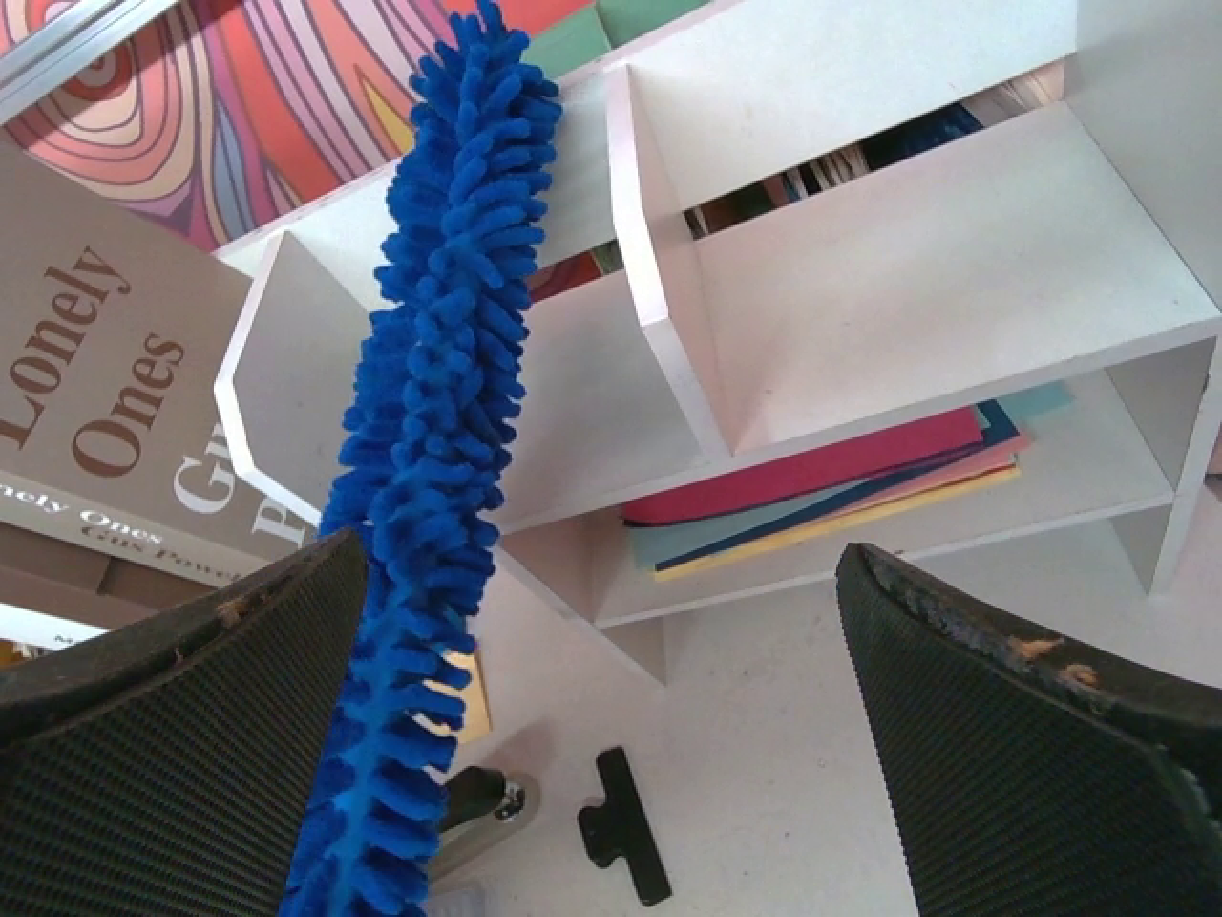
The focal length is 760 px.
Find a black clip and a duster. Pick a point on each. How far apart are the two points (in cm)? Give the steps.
Black clip: at (627, 851), depth ≈ 49.6 cm
Duster: at (430, 442), depth ≈ 25.4 cm
Gap in the image plane ≈ 27.1 cm
Depth gap = 49.6 - 25.4 = 24.2 cm
Distance = sqrt(gap in the image plane^2 + depth gap^2) = sqrt(27.1^2 + 24.2^2) = 36.3 cm
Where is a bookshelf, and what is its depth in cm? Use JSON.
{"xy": [896, 287], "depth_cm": 33.5}
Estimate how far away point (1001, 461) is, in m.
0.40
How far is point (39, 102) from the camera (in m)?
0.58
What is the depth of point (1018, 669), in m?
0.09
